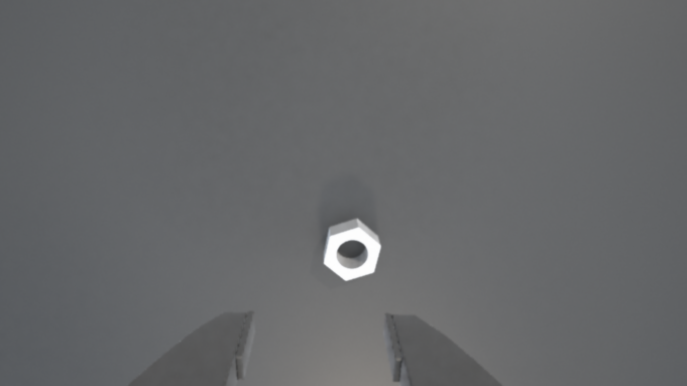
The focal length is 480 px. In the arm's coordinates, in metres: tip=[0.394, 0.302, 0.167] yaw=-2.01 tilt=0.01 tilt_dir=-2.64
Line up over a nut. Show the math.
Nut: pixel (355, 263)
Going straight down, the gripper lands at: (319, 186)
Offset right in the picture ≈ 0.019 m
Offset up in the picture ≈ -0.038 m
Picture right, in the arm's axes = (cos(yaw), sin(yaw)) = (cos(-2.01), sin(-2.01)) = (-0.425, -0.905)
Picture up, in the arm's axes = (-sin(yaw), cos(yaw)) = (0.905, -0.425)
Move = offset right × picture right + offset up × picture up = 0.019 × (-0.425, -0.905) + (-0.038) × (0.905, -0.425) = (-0.042, -0.001) m
Goal = tip + move = (0.394, 0.302) + (-0.042, -0.001) = (0.352, 0.301) m
Distance to move = √((-0.042)² + (-0.001)²) = 0.042 m
Lined up already (within 0.02 m)? 0.042 ≥ 0.02, so no
